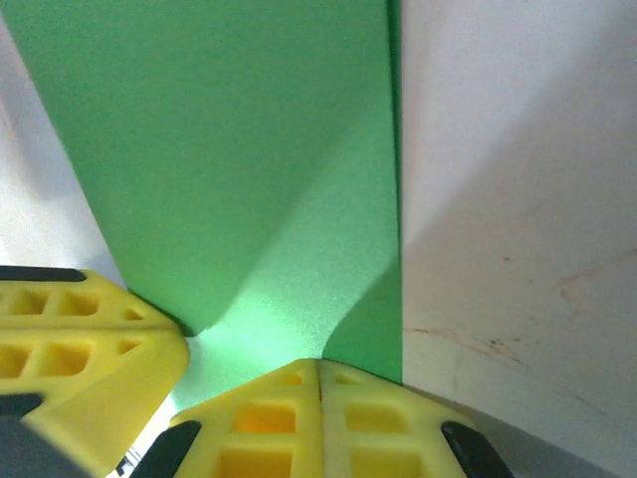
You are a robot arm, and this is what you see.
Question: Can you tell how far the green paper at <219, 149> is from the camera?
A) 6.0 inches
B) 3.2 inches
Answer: B

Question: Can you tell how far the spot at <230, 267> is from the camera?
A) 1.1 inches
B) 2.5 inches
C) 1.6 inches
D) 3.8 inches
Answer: D

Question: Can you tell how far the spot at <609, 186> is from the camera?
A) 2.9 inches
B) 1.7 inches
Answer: B

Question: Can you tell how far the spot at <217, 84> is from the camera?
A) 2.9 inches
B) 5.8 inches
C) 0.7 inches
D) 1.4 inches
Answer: A

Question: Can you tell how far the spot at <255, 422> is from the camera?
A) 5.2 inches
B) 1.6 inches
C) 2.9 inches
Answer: C

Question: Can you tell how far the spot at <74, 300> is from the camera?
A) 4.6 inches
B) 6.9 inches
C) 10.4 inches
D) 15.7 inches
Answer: A

